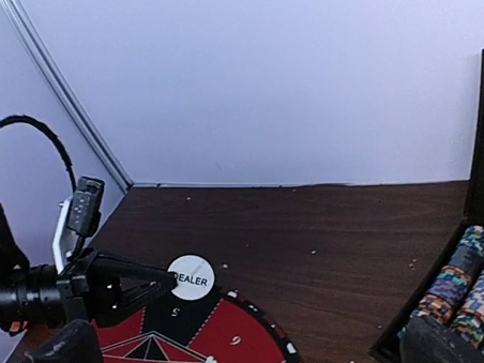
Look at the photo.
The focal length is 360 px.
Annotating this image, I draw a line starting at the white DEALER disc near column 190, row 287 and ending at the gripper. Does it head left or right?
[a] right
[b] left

[a] right

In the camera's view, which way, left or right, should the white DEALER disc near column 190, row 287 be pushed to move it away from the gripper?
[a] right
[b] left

[b] left

